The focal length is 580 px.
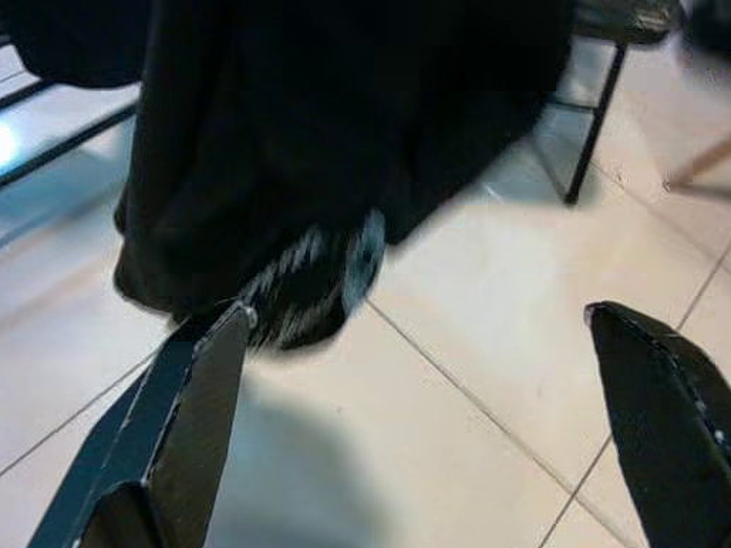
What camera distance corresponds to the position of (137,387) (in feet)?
0.262

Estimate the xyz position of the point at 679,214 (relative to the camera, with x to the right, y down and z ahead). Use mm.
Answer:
(604, -116, 1088)

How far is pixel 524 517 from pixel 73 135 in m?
0.884

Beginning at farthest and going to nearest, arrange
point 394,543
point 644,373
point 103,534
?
point 394,543 > point 644,373 > point 103,534

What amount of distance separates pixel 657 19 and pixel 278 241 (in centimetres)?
75.7

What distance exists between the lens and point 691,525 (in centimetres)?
7.6

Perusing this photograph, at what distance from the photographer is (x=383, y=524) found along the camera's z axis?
2.468ft

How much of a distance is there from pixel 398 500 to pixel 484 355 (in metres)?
0.248

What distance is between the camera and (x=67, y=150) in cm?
90.6

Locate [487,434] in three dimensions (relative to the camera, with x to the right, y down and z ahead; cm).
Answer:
(17.2, 22.8, 82.4)

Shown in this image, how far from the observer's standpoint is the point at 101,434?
0.074m

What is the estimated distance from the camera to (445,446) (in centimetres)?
80.8

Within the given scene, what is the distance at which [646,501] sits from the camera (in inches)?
3.47

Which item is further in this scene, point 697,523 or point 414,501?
point 414,501

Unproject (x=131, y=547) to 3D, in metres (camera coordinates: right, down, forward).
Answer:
(-0.028, 0.032, 0.070)

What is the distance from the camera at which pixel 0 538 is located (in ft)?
2.211

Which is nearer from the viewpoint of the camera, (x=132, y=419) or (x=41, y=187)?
(x=132, y=419)

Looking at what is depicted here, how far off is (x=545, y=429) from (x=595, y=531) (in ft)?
0.479

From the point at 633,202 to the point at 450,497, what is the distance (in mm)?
662

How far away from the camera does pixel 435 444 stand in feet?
2.647

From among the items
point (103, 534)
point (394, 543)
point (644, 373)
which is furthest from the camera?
point (394, 543)

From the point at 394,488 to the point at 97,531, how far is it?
756 mm

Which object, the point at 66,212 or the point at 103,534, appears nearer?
the point at 103,534
